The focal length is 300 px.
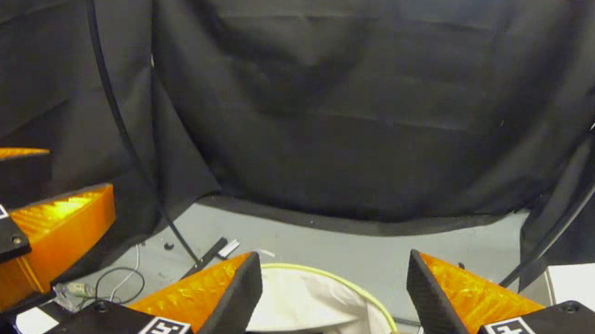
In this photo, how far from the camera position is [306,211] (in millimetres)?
1096

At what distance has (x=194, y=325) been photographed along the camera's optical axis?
8.6cm

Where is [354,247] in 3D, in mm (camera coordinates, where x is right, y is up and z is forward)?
(189, -326, 987)

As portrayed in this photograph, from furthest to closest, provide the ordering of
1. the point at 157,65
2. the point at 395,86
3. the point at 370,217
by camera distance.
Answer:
the point at 370,217 > the point at 157,65 > the point at 395,86

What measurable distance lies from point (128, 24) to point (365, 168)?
3.116 feet

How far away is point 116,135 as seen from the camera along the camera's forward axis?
83.4 cm

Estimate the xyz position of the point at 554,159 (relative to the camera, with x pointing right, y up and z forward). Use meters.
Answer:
(0.873, -0.003, 0.732)

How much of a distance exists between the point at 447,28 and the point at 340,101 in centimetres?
38.1

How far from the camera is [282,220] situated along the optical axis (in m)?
1.081

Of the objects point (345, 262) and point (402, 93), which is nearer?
point (402, 93)

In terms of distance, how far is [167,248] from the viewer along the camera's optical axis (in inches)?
36.26

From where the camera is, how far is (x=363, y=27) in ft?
2.231

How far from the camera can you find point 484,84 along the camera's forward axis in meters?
0.672

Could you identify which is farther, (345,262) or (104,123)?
(345,262)

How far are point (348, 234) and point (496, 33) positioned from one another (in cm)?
88.9

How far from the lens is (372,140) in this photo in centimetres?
85.6

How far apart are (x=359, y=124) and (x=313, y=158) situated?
19.9cm

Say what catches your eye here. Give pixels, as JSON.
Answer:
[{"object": "hamper", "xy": [381, 331]}]
